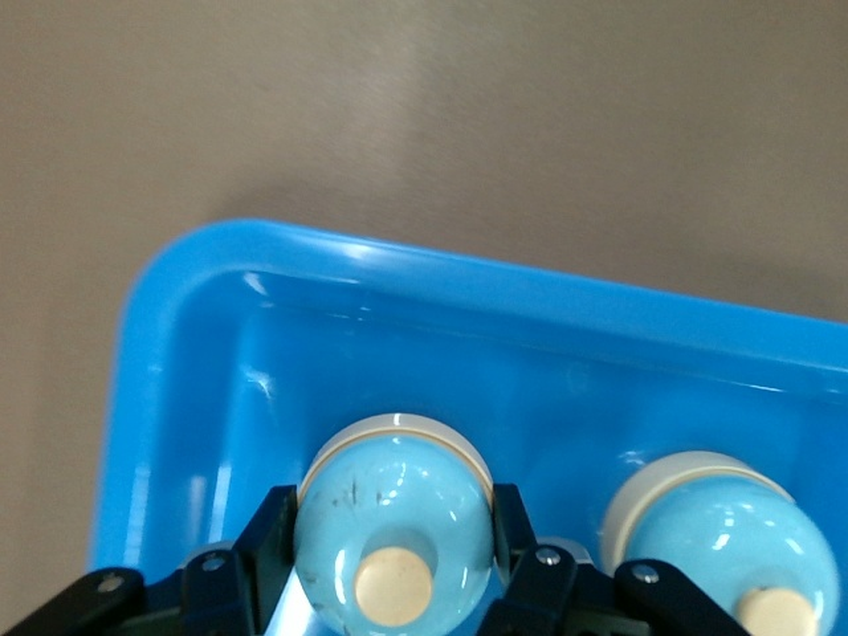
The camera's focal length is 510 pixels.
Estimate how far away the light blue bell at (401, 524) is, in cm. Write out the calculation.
Physical span ≈ 5.3 cm
Edges: (296, 524), (493, 524)
Span in the image = 493 − 296 = 197 px
Depth = focal length × physical span ÷ span in the image = 510 × 5.3 ÷ 197 = 13.7 cm
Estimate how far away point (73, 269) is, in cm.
16.8
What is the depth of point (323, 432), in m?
0.172
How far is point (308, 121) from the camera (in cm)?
16.5
